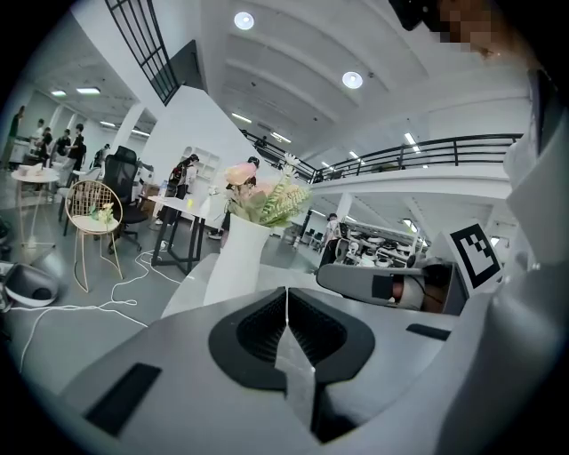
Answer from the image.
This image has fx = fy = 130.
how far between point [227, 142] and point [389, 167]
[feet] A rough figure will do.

14ft.

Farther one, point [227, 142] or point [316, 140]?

Point [316, 140].

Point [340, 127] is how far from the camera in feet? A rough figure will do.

17ft.

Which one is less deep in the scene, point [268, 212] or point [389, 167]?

Point [268, 212].

